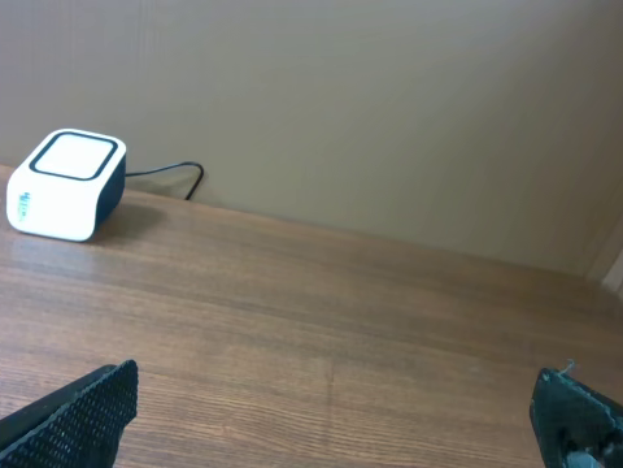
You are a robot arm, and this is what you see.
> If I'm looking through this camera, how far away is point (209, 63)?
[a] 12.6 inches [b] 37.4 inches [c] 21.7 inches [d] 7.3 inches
c
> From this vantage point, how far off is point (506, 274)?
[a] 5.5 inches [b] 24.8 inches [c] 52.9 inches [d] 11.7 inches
b
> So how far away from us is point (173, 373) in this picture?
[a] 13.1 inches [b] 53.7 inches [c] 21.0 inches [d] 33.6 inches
a
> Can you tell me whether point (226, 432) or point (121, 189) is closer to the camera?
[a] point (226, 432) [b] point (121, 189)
a
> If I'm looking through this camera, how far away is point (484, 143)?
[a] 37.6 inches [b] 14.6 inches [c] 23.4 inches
c
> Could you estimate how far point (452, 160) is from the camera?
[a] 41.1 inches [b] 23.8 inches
b
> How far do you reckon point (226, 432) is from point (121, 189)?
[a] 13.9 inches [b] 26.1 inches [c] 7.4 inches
a
